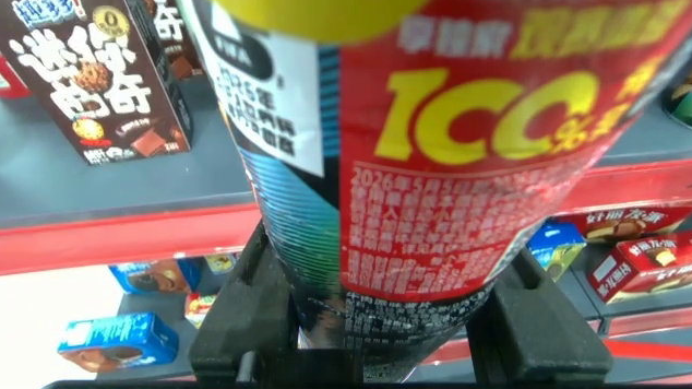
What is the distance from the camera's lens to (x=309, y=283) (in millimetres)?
68

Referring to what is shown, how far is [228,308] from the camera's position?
7.4 centimetres

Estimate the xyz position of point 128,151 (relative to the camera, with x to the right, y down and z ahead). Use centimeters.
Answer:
(-18.8, -3.7, 31.1)

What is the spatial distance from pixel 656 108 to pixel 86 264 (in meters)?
0.551

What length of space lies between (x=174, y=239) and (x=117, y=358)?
1.317ft

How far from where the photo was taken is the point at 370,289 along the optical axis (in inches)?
2.44

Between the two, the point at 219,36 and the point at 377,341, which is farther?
the point at 377,341

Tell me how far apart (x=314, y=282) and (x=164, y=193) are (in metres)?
0.268

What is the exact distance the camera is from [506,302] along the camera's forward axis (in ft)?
0.245

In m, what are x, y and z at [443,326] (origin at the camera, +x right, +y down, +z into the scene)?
(0.020, 0.027, 0.073)

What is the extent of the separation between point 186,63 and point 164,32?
0.036 meters

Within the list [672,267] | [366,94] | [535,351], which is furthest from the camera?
[672,267]

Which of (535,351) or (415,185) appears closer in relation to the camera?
(415,185)

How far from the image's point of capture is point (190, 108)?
0.370 metres

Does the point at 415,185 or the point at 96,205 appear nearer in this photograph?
the point at 415,185

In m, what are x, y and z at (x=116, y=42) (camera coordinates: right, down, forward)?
(-0.158, -0.105, 0.248)

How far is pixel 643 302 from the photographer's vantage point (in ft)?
2.135

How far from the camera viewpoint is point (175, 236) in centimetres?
28.9

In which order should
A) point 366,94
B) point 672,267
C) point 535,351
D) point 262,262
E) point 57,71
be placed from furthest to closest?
1. point 672,267
2. point 57,71
3. point 262,262
4. point 535,351
5. point 366,94

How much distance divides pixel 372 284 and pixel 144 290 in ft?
2.285

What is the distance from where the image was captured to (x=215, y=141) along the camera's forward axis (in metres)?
0.337

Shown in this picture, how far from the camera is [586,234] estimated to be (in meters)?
0.707
